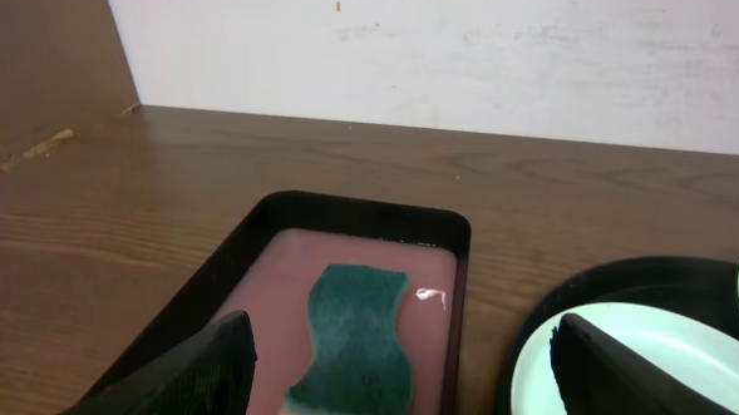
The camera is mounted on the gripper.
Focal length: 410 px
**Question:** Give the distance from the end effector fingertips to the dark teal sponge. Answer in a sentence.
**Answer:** Measured from the fingertips, the dark teal sponge is 6.1 inches away.

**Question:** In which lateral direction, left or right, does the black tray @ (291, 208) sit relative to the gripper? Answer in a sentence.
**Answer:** Relative to my fingers, the black tray @ (291, 208) is on my left.

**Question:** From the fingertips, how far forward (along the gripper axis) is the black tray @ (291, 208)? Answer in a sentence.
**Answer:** The approach-axis offset between the TCP and the black tray @ (291, 208) is 10.4 inches.

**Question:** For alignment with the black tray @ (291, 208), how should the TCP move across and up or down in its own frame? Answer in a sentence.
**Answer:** The in-plane displacement from the gripper axis to the black tray @ (291, 208) amounts to 4.2 inches left and 4.4 inches down.

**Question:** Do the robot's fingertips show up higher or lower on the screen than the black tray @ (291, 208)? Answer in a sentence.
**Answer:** The robot's fingertips are lower in the photo.

